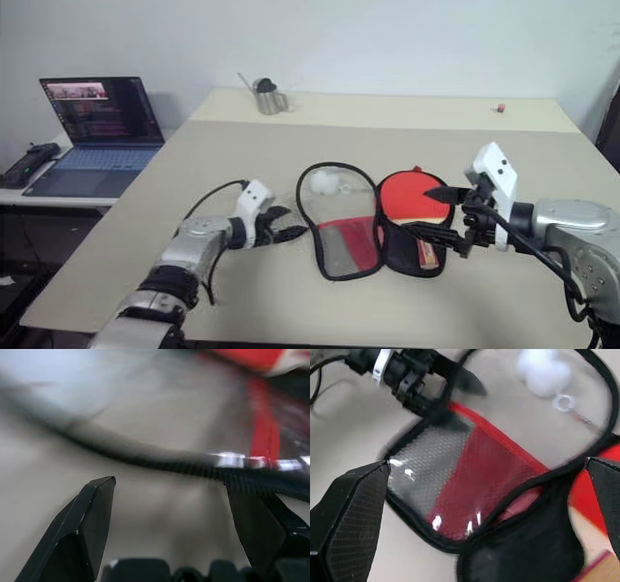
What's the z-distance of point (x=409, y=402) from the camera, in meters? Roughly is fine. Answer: about 0.34 meters
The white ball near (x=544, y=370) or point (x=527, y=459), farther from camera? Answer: the white ball near (x=544, y=370)
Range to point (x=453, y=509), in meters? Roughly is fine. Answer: about 0.28 meters
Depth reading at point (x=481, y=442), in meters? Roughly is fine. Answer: about 0.31 meters
